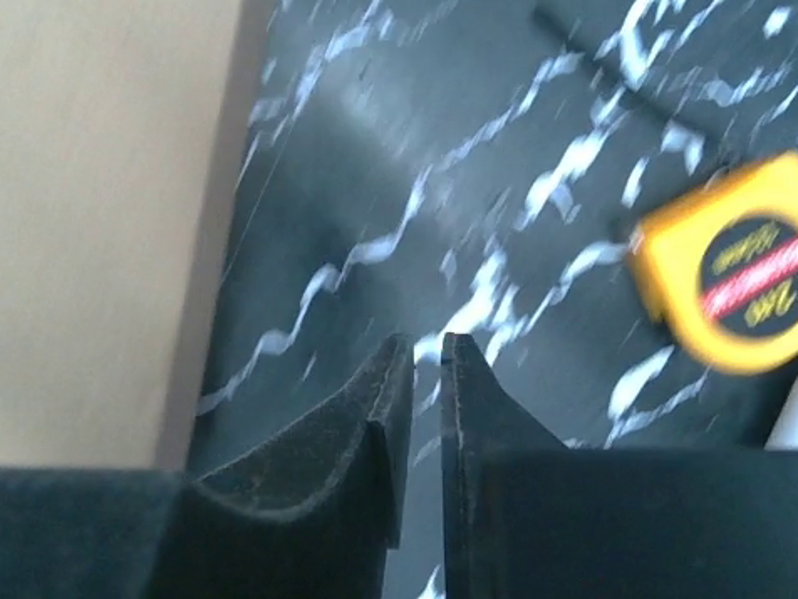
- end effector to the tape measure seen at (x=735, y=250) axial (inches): 2.2
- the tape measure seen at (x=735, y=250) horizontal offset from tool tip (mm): right by 88
